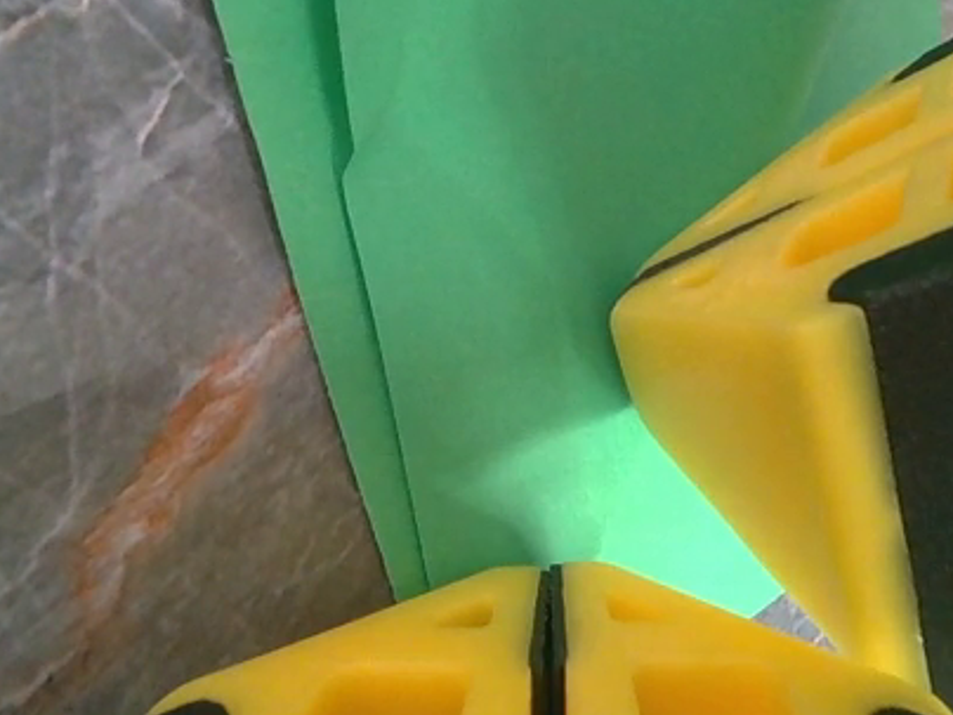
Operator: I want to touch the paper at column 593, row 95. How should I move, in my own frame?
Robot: 0.4 cm right, 4.7 cm up and 2.0 cm forward
